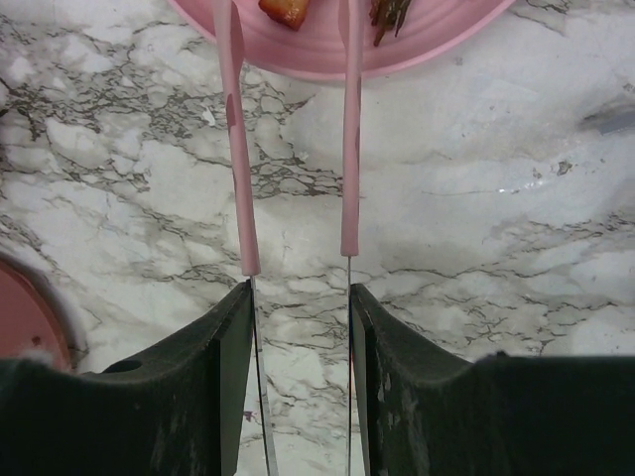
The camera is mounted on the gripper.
To line up with the food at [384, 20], the gripper should sidestep right.
To get the food at [384, 20] to the position of the pink plate at [310, 54], move it in camera terms 33mm left, 10mm down and 11mm forward.
